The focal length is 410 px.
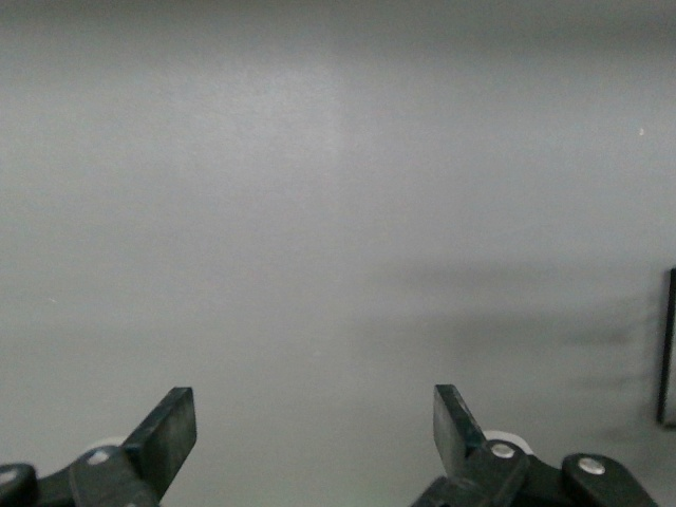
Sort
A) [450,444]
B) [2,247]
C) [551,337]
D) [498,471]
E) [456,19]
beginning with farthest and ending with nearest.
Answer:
1. [2,247]
2. [551,337]
3. [456,19]
4. [450,444]
5. [498,471]

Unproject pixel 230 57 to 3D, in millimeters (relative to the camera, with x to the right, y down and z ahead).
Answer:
(-139, -253, 512)

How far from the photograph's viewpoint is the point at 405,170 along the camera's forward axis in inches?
20.59

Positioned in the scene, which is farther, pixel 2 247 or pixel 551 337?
pixel 2 247

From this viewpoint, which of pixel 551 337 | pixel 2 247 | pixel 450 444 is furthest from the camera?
pixel 2 247

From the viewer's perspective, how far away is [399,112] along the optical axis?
0.510 meters

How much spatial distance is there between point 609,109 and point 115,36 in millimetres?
622

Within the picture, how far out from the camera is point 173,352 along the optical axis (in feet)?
1.967

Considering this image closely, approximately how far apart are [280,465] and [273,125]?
19.57 inches

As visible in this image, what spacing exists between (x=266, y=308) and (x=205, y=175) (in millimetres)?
199

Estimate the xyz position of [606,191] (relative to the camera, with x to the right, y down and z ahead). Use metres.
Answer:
(0.332, -0.083, 0.508)

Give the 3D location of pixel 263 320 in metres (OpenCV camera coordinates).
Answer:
(-0.110, 0.088, 0.578)

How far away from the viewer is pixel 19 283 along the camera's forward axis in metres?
0.597

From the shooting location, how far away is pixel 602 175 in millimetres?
505

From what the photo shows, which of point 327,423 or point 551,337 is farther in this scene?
point 327,423

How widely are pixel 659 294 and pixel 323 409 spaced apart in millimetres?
479

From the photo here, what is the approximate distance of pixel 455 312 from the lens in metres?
0.554

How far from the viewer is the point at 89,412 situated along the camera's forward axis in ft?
2.070

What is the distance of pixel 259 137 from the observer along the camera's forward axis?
0.529 m

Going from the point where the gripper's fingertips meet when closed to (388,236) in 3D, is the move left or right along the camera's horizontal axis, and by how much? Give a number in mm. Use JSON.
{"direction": "right", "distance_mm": 72}

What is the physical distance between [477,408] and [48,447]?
2.207ft

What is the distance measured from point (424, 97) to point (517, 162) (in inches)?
5.56

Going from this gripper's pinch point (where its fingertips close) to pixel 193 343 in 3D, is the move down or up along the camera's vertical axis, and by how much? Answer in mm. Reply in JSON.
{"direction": "down", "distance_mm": 63}

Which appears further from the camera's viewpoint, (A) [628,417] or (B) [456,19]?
(A) [628,417]

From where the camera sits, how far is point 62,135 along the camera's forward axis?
549 mm

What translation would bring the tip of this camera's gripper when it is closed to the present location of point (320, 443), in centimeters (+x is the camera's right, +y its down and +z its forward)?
(-2.1, 21.4, 44.5)

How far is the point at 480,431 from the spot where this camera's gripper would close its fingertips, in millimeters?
70
